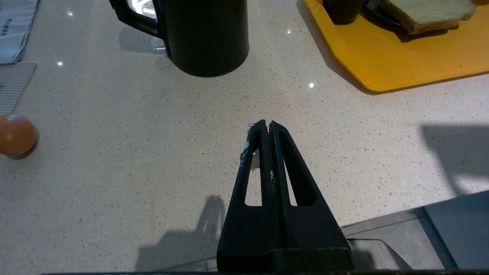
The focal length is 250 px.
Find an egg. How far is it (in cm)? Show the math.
Position in the image: (15, 134)
Edges: (18, 115), (18, 157)
Apparent size = 157 - 115 = 42 px
Real size ≈ 5.5 cm
Distance = focal length × real size / apparent size = 250 × 5.5 / 42 = 32.7 cm
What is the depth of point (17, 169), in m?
0.317
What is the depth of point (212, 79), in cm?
39.0
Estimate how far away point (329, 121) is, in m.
0.356
